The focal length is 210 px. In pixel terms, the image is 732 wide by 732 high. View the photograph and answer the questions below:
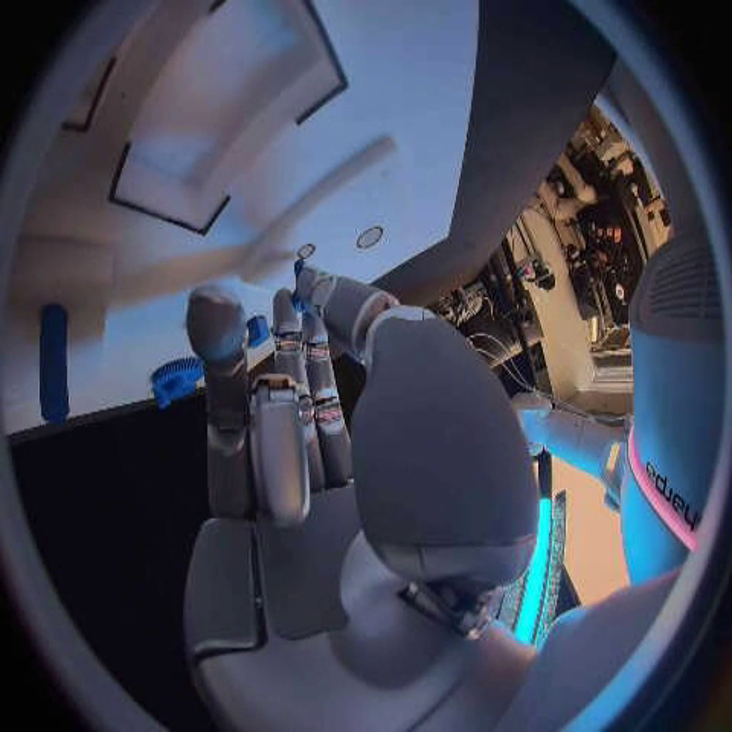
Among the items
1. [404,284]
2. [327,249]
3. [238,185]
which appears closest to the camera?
[238,185]

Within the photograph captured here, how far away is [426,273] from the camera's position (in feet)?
1.051

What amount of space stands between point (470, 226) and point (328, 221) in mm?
205

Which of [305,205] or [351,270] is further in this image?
[351,270]

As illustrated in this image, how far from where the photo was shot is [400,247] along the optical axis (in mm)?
196

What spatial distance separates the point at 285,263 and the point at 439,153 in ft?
0.386

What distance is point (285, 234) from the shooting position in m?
0.105

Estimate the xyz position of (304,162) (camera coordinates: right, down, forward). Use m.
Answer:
(-0.025, -0.074, 0.074)

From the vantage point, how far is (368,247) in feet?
0.539

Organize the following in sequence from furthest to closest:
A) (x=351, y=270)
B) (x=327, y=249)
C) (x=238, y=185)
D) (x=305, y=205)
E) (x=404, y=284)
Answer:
(x=404, y=284), (x=351, y=270), (x=327, y=249), (x=305, y=205), (x=238, y=185)

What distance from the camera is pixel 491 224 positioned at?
0.772 feet

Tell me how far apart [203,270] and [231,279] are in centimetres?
2.2

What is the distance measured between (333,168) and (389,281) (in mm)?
201

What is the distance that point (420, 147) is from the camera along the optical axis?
3.49 inches

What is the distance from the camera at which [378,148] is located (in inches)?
3.24

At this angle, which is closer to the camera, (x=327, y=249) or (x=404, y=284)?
(x=327, y=249)

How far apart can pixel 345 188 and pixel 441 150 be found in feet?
0.216

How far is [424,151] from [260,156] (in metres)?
0.092

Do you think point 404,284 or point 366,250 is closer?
point 366,250

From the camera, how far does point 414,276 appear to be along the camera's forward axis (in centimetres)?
30.6

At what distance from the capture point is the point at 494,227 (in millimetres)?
252

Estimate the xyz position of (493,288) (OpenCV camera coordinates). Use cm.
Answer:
(42.0, -19.2, 54.6)

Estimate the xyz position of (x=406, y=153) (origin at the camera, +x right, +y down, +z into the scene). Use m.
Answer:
(0.026, -0.096, 0.090)
